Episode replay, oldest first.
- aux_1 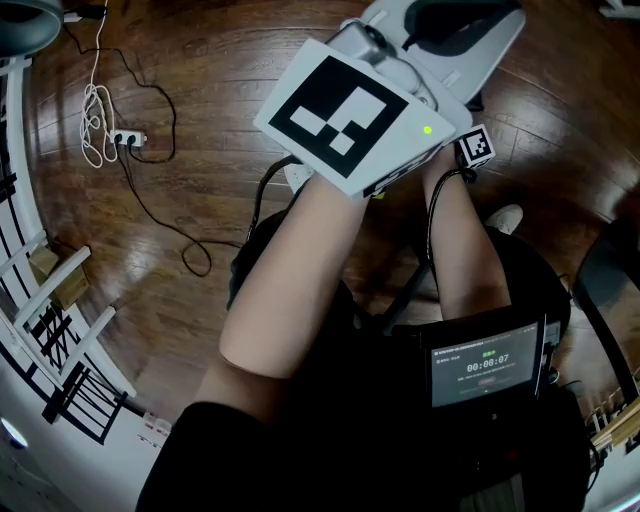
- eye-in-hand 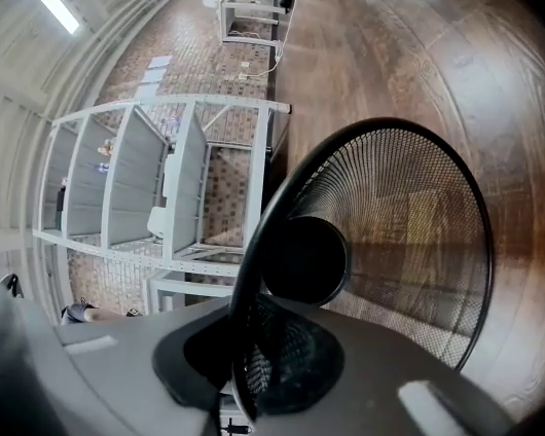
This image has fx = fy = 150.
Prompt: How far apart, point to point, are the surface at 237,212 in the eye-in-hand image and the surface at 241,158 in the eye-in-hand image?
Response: 19.4 inches

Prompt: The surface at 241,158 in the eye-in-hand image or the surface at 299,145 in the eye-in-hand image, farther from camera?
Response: The surface at 241,158 in the eye-in-hand image

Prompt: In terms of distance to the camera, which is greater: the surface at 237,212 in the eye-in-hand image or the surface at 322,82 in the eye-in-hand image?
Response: The surface at 237,212 in the eye-in-hand image

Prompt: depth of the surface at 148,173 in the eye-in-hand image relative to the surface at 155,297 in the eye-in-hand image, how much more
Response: 12.2 inches

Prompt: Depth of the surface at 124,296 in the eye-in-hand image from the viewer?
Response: 42.2 inches

